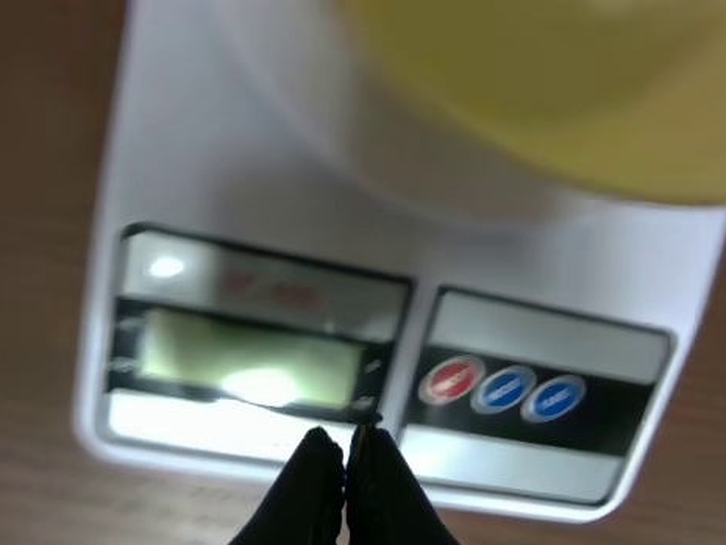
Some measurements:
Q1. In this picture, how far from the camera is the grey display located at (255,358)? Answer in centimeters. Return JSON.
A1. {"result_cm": 12.2}

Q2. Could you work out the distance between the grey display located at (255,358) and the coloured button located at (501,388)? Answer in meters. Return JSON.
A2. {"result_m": 0.063}

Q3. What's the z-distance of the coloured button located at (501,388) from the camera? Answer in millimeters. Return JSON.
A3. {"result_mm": 130}

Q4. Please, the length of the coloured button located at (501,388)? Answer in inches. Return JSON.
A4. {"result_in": 0.6}

